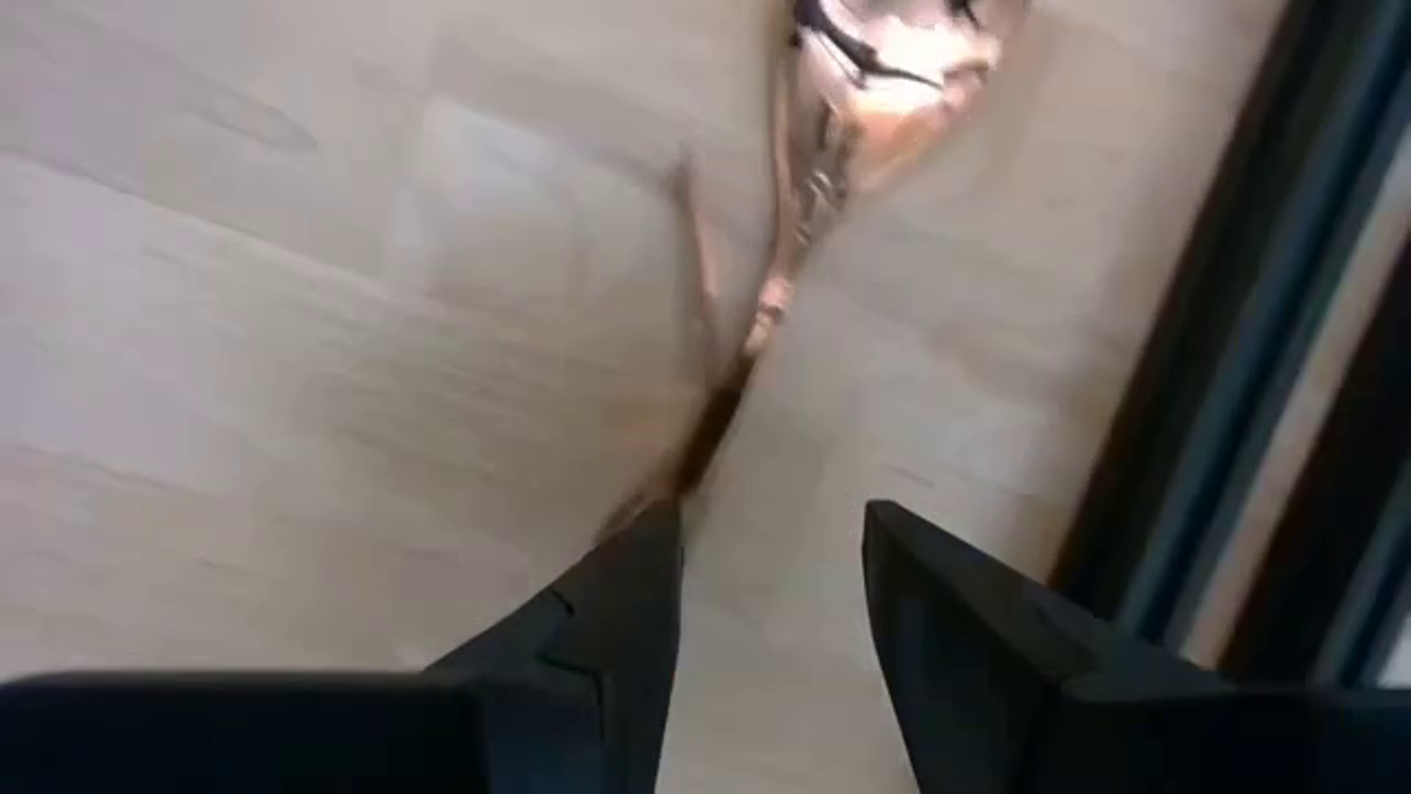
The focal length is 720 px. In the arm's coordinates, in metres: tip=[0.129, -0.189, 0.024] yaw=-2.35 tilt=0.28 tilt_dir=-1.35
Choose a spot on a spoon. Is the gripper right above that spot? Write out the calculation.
Spoon: pixel (885, 62)
Spot straight below the gripper: (740, 480)
Error right in the picture ≈ 0.025 m
Error up in the picture ≈ 0.075 m
Picture right, in the arm's axes = (cos(yaw), sin(yaw)) = (cos(-2.35), sin(-2.35)) = (-0.703, -0.711)
Picture up, in the arm's axes = (-sin(yaw), cos(yaw)) = (0.711, -0.703)
Move = error right × picture right + error up × picture up = 0.025 × (-0.703, -0.711) + 0.075 × (0.711, -0.703) = (0.036, -0.070) m
Target = tip + move = (0.129, -0.189) + (0.036, -0.070) = (0.165, -0.259) m
Length of the move = √(0.036² + (-0.070)²) = 0.079 m
Lined up (within 0.02 m)? 0.079 ≥ 0.02, so no
